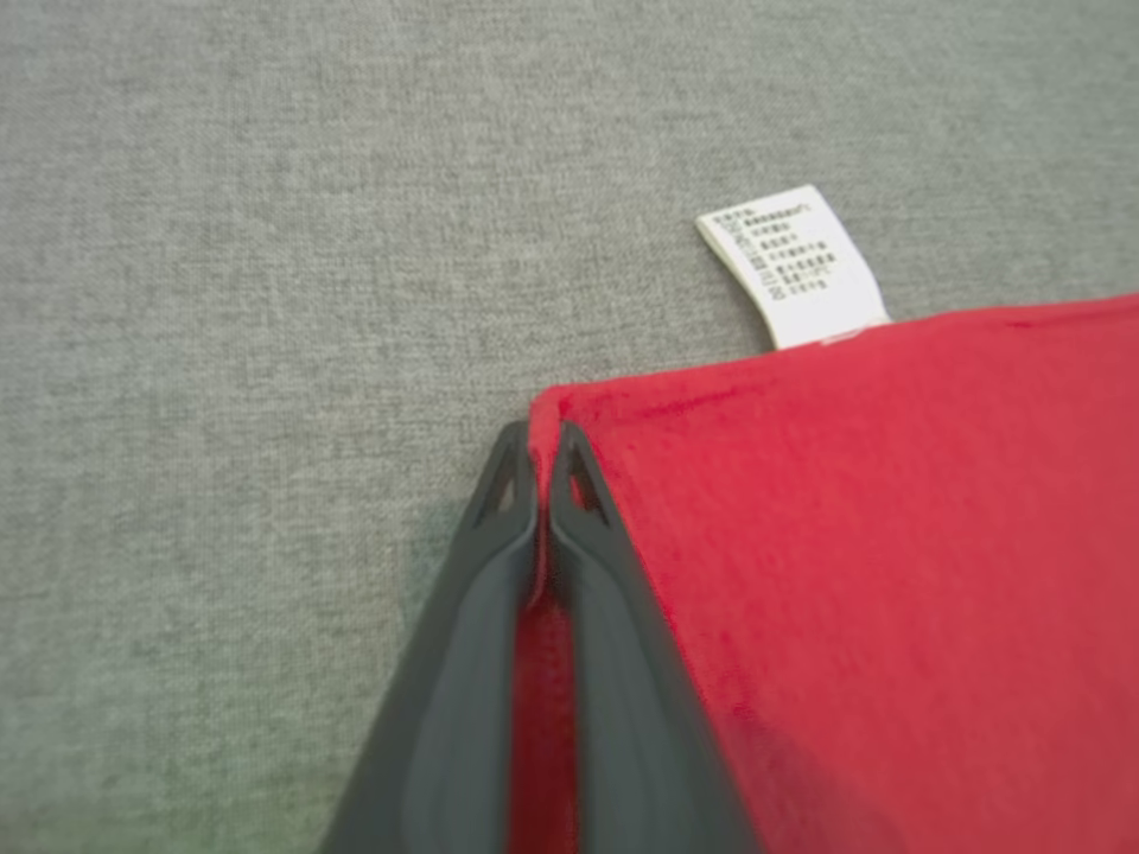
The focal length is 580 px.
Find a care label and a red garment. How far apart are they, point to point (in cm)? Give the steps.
Care label: pixel (781, 241), depth ~ 10.7 cm
Red garment: pixel (949, 505), depth ~ 9.6 cm
Difference across the image ~ 5.3 cm
Depth difference = 10.7 - 9.6 = 1.1 cm
Total distance = sqrt(difference across the image**2 + depth difference**2) = sqrt(5.3**2 + 1.1**2) = 5.4 cm
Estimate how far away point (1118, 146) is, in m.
0.130
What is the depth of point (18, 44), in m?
0.107
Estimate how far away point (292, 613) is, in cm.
8.3
